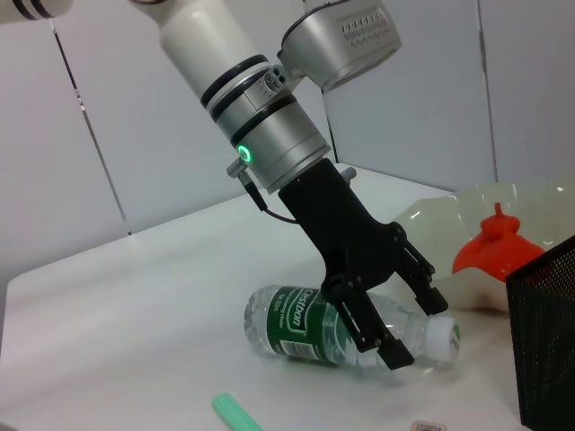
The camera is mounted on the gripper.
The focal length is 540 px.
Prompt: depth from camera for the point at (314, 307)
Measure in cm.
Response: 43.4 centimeters.

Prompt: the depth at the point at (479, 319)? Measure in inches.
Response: 18.4 inches.

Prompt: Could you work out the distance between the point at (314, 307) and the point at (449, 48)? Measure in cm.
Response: 39.8 centimeters.

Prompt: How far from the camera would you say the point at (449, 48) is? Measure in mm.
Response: 663 millimeters.

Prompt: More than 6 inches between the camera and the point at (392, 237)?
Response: Yep.

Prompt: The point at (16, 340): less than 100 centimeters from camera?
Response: Yep.

